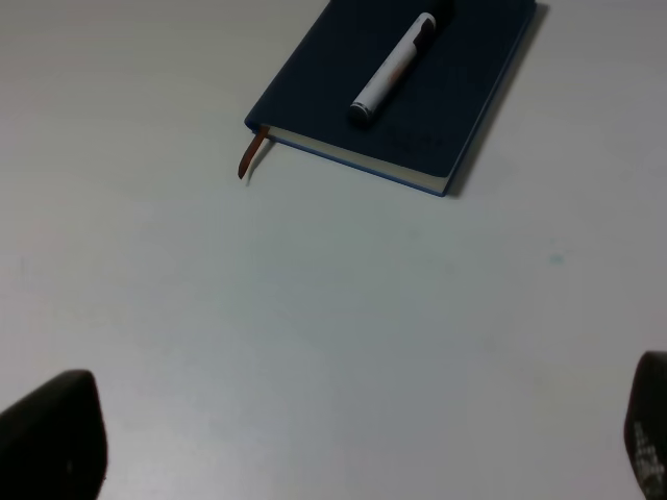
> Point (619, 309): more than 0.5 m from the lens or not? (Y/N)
N.
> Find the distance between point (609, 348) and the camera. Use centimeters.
35.5
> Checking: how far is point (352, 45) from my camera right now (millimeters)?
475
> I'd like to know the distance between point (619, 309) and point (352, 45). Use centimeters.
26.5
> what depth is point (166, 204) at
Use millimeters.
427
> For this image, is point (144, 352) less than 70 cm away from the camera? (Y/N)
Y.
